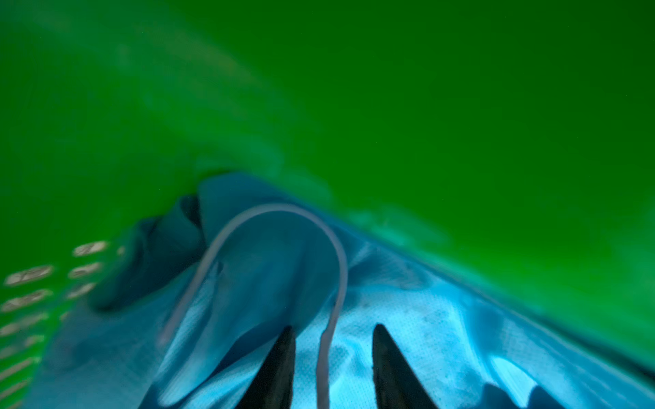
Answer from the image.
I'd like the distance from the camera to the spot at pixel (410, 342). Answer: about 11.0 centimetres
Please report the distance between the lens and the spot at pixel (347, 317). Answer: about 10.8 centimetres
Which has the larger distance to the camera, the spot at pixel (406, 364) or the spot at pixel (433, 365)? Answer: the spot at pixel (433, 365)
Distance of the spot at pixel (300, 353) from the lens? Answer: about 10.8 centimetres
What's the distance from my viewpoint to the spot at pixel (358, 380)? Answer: about 11.5 centimetres
